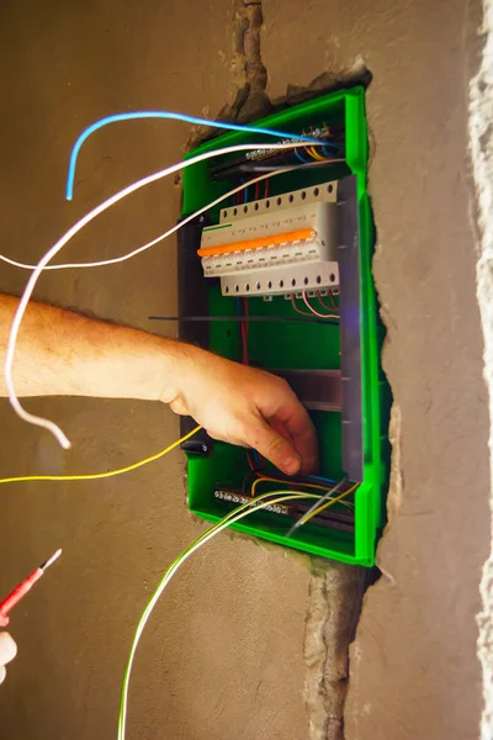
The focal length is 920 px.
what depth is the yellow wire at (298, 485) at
Approx. 90.8cm.
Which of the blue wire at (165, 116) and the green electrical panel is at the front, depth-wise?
The blue wire.
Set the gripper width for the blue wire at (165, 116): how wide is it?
Approx. 0.4cm.
